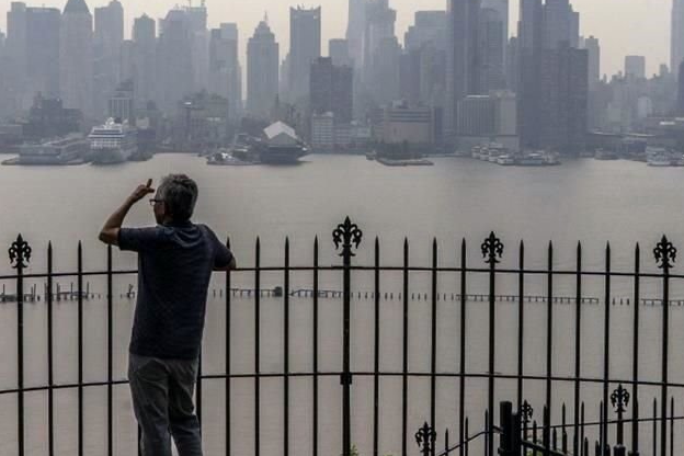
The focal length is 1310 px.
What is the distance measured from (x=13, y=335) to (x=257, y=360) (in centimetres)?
4655

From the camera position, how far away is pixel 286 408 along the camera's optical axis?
20.6 feet

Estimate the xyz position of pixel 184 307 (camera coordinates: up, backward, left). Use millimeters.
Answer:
(-321, -5338, 636)

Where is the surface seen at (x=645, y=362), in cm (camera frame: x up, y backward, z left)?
(-446, -4357, -1007)

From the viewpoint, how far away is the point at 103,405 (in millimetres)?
35656

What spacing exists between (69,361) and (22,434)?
1500 inches

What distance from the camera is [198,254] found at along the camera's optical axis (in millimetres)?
5328

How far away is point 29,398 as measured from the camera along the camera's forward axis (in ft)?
120

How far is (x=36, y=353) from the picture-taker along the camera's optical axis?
4582 cm

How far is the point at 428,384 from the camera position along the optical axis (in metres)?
38.1

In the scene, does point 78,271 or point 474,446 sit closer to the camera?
point 78,271

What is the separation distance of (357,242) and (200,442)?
111 cm

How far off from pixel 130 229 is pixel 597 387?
3360 centimetres

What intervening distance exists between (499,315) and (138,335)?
54589mm

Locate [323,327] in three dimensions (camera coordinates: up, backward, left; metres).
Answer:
(-3.71, -49.25, 0.67)

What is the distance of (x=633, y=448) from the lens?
20.0ft

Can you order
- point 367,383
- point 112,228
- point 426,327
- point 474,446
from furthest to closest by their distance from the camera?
point 426,327
point 367,383
point 474,446
point 112,228

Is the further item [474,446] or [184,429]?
[474,446]

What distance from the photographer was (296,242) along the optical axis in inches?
3092

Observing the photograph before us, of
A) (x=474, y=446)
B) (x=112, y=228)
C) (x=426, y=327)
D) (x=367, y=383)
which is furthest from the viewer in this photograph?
(x=426, y=327)

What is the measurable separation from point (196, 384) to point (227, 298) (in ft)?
2.27

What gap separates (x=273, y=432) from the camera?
3105cm
